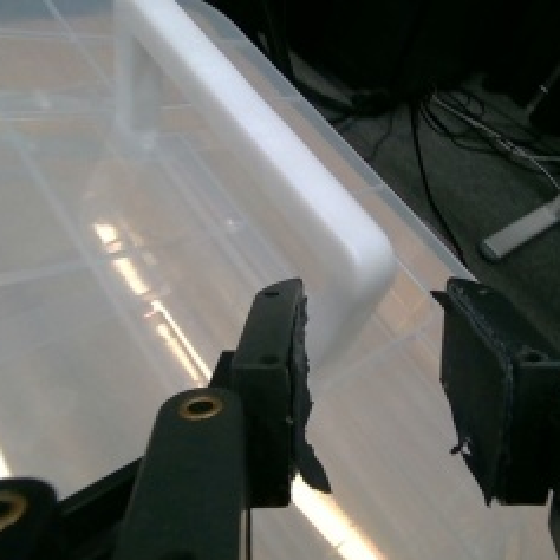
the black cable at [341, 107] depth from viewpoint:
1662 mm.
